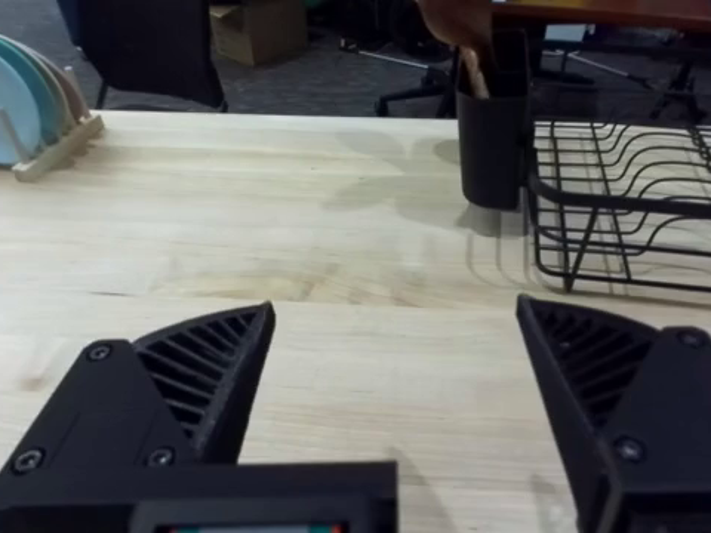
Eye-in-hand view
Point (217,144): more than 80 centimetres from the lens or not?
no
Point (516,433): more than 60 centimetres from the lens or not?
no
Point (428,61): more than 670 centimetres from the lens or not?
no
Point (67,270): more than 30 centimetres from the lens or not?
yes
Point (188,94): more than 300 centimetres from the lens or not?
no
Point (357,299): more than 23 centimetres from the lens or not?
yes
